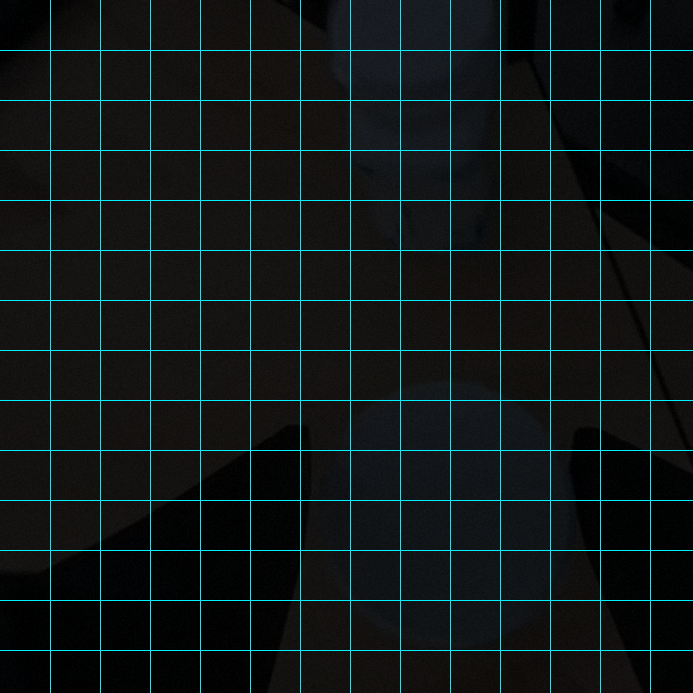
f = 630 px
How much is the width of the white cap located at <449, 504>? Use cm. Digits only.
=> 4.0
